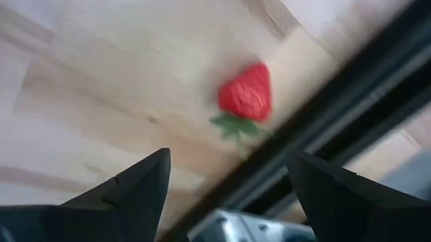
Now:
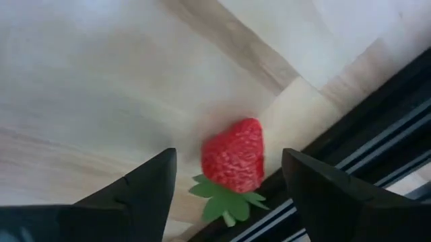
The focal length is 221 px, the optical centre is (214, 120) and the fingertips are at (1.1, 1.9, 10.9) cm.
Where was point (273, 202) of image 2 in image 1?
[282, 135]
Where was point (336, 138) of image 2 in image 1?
[334, 88]
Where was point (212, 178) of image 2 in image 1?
[229, 110]
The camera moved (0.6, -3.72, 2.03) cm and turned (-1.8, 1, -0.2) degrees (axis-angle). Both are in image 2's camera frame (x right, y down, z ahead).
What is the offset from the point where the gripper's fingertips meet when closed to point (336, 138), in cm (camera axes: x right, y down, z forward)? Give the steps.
Match in image 1: (334, 88)
Lens distortion: small
Without the rotation = (334, 88) rotated by (1.8, -1, 0.2) degrees = (330, 82)
Disparity in y = 82 - 138 = -56 px
Pixels from centre = 82 - 120 = -38 px
Depth = (focal length × move down - pixels from centre × move ahead) / disparity = (221 × (-3.72) - (-38) × 2.03) / (-56) = (-822.12 - (-77.14)) / (-56) = -744.98 / (-56) = 13.3 cm
Right of the camera = (x - centre x) × depth / focal length = (336 - 214) × 13.3 / 221 = 7.3 cm
Down from the camera = (y - centre y) × depth / focal length = (138 - 120) × 13.3 / 221 = 1.1 cm
Offset = (right, down, depth) - fingertips = (7.3, 1.1, 13.3) - (1.1, 1.9, 10.9) = (6.2, -0.8, 2.4) cm
Would closing now pinch that exact spot? no
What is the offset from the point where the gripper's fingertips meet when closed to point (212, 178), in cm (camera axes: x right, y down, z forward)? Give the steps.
Match in image 1: (229, 110)
Lens distortion: small
Without the rotation = (229, 110) rotated by (1.8, -1, 0.2) degrees = (225, 103)
Disparity in y = 103 - 178 = -75 px
Pixels from centre = 103 - 120 = -17 px
Depth = (focal length × move down - pixels from centre × move ahead) / disparity = (221 × (-3.72) - (-17) × 2.03) / (-75) = (-822.12 - (-34.51)) / (-75) = -787.61 / (-75) = 10.5 cm
Right of the camera = (x - centre x) × depth / focal length = (212 - 214) × 10.5 / 221 = -0.1 cm
Down from the camera = (y - centre y) × depth / focal length = (178 - 120) × 10.5 / 221 = 2.8 cm
Offset = (right, down, depth) - fingertips = (-0.1, 2.8, 10.5) - (1.1, 1.9, 10.9) = (-1.2, 0.9, -0.4) cm
Would closing now pinch that exact spot? yes
